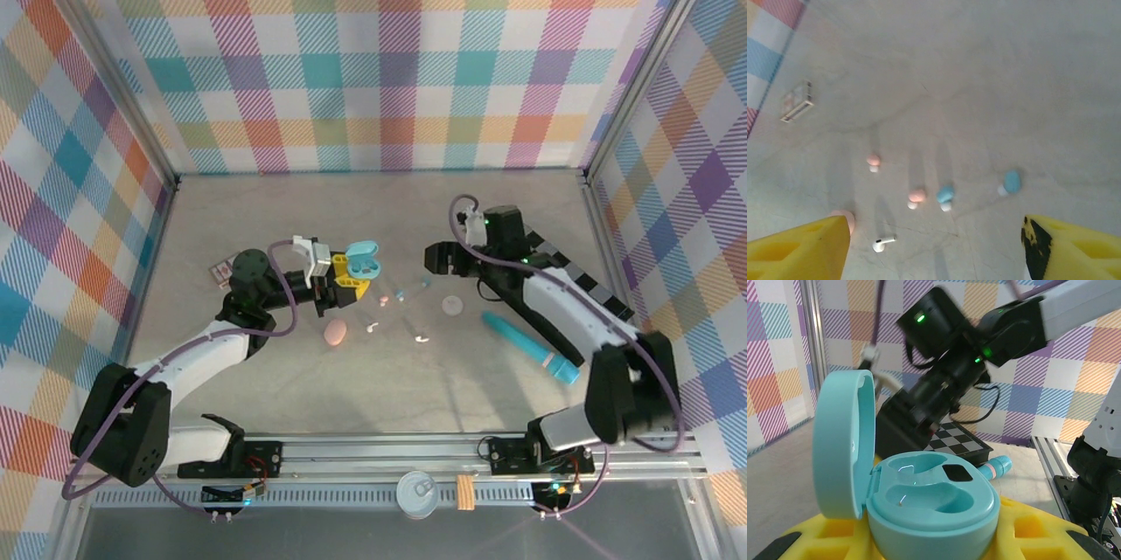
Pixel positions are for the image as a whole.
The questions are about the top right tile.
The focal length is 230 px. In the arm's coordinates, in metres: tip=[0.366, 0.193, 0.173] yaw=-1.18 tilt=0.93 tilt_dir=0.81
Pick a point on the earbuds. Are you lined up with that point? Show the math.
Earbuds: at (879, 247)
Going straight down, the gripper lands at: (1012, 227)
Error right in the image ≈ -0.162 m
Error up in the image ≈ -0.022 m
Image right, in the arm's axes = (cos(yaw), sin(yaw)) = (cos(-1.18), sin(-1.18)) = (0.381, -0.925)
Image up, in the arm's axes = (-sin(yaw), cos(yaw)) = (0.925, 0.381)
Move = error right × image right + error up × image up = -0.162 × (0.381, -0.925) + (-0.022) × (0.925, 0.381) = (-0.082, 0.141) m
Target = tip + move = (0.366, 0.193) + (-0.082, 0.141) = (0.284, 0.334) m
Length of the move = √((-0.082)² + 0.141²) = 0.163 m
Lined up (within 0.02 m)? 0.163 ≥ 0.02, so no
